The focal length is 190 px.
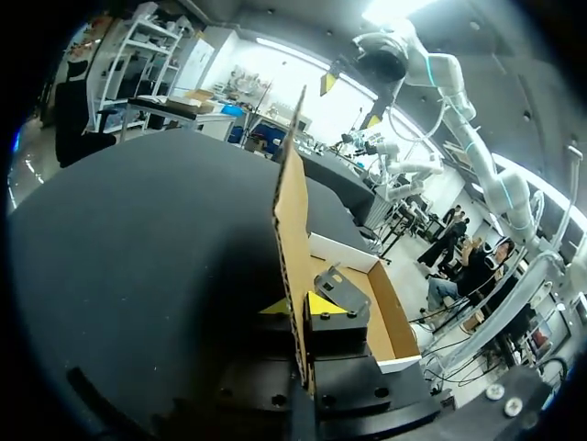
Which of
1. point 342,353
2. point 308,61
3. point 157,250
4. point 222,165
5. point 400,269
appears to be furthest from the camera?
point 308,61

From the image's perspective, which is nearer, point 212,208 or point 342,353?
point 342,353

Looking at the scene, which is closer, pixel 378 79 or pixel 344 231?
pixel 378 79

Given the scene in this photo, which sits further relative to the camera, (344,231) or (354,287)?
(344,231)

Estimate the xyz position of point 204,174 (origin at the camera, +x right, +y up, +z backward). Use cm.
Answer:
(-21.0, 11.5, -37.1)

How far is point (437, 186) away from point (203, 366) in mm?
6142

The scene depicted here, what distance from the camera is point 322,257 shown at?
0.321m

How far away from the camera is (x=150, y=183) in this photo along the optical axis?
0.837ft

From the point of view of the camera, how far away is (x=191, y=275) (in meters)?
0.180

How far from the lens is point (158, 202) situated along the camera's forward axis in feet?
0.765

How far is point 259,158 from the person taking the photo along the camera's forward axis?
654mm

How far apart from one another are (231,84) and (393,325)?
504.9cm

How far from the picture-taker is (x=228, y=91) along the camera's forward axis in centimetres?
348.8

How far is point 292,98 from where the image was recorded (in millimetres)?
3757

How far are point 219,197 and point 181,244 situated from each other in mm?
149

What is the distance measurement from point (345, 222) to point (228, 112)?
5.639 feet

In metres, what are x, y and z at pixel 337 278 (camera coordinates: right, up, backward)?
(0.053, -0.077, -0.276)

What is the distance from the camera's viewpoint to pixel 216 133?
2.973 meters

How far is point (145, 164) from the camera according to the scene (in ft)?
0.931

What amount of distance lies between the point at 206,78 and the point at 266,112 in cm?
168.0

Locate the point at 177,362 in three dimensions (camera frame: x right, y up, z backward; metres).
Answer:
(-0.100, -0.109, -0.102)

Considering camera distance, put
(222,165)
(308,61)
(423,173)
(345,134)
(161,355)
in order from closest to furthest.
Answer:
(161,355), (222,165), (423,173), (345,134), (308,61)

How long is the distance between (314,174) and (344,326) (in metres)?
1.175
